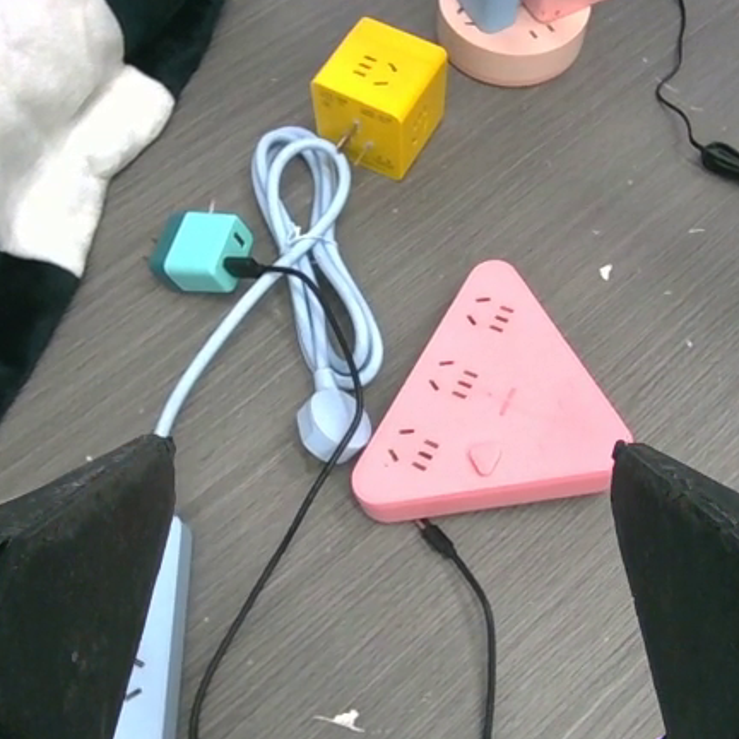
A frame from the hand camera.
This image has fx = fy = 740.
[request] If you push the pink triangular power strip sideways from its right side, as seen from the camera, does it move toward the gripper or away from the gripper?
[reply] Toward the gripper
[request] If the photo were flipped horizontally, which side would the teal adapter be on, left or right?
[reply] Right
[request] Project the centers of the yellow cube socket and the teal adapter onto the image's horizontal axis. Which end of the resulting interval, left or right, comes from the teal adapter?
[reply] Left
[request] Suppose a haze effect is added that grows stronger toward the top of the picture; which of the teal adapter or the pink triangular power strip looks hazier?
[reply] The teal adapter
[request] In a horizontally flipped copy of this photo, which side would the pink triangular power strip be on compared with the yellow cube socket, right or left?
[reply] Left
